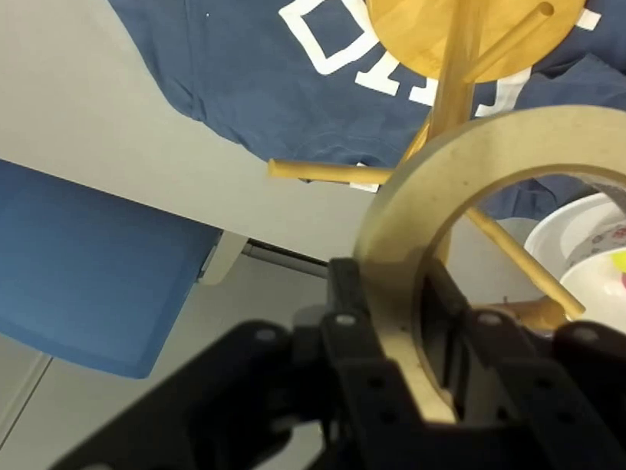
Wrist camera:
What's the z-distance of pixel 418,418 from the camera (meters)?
0.091 m
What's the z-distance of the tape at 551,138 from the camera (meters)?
0.147 m
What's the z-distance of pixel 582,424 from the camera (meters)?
0.090 m
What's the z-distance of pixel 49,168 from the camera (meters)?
0.814 m
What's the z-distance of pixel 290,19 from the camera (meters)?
0.510 m
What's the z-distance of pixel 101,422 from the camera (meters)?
1.744 m
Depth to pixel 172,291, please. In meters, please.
1.039 m
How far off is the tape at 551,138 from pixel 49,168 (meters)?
0.810 m
